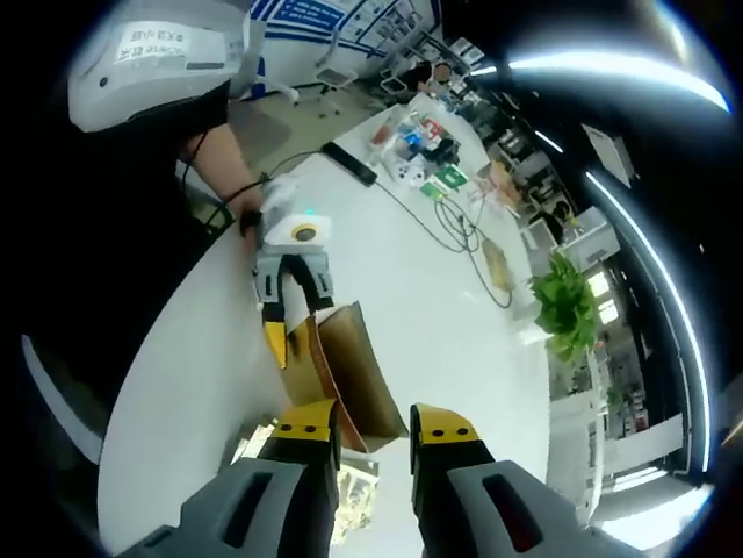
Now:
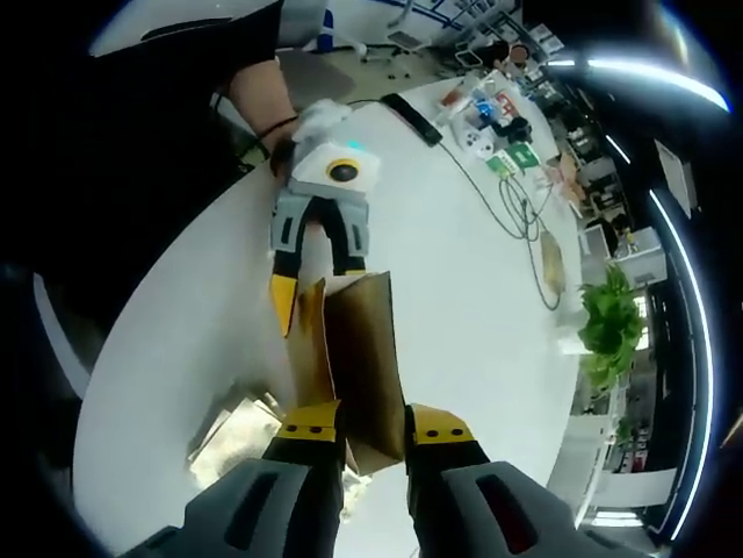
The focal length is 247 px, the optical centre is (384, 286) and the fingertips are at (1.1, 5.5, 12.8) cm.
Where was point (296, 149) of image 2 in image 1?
[264, 217]
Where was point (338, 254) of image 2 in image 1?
[310, 296]
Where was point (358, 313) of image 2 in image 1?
[338, 340]
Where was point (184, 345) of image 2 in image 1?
[195, 390]
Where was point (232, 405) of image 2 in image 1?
[248, 433]
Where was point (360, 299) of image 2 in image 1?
[338, 328]
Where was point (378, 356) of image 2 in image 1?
[364, 371]
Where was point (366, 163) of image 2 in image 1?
[321, 224]
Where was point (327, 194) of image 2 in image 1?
[294, 251]
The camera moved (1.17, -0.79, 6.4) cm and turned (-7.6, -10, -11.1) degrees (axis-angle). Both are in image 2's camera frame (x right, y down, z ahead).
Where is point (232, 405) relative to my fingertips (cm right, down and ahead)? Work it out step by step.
In image 1: (248, 433)
Lens distortion: too large to triangulate
Estimated depth ≈ 18.6 cm
Right of the camera ≈ -14.8 cm
Down from the camera ≈ 11.6 cm
From the fingertips = (right, down, depth) − fingertips = (-14.8, 11.6, 18.6) − (1.1, 5.5, 12.8) = (-15.9, 6.1, 5.8) cm
Between the fingers? no
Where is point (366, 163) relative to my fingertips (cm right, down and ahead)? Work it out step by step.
In image 1: (321, 224)
Lens distortion: too large to triangulate
Estimated depth ≈ 18.0 cm
Right of the camera ≈ -1.5 cm
Down from the camera ≈ -9.9 cm
From the fingertips = (right, down, depth) − fingertips = (-1.5, -9.9, 18.0) − (1.1, 5.5, 12.8) = (-2.6, -15.4, 5.2) cm
Between the fingers? no
